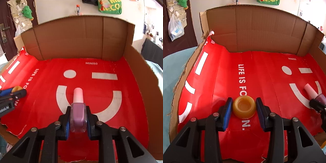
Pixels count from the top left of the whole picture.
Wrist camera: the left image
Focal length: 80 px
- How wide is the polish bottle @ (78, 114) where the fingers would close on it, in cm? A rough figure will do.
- 2 centimetres
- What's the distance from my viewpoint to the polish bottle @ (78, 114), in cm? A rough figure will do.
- 9 centimetres
